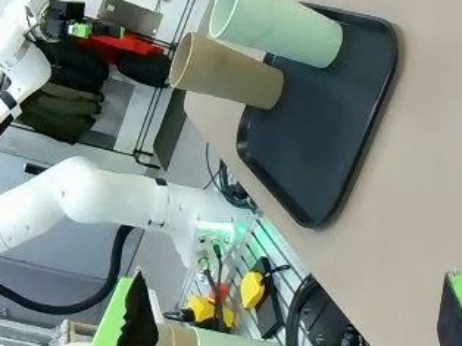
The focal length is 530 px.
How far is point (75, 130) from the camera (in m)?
3.999
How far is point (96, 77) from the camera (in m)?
3.948
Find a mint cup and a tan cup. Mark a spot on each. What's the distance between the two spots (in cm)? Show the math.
Mint cup: at (256, 18), depth ~ 61.9 cm
Tan cup: at (208, 66), depth ~ 73.5 cm
Gap in the image plane ~ 8.5 cm
Depth gap = 73.5 - 61.9 = 11.6 cm
Straight-line distance = sqrt(gap in the image plane**2 + depth gap**2) = sqrt(8.5**2 + 11.6**2) = 14.4 cm
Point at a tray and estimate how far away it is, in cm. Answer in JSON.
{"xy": [305, 145], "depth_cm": 70.3}
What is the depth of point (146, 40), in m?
4.250
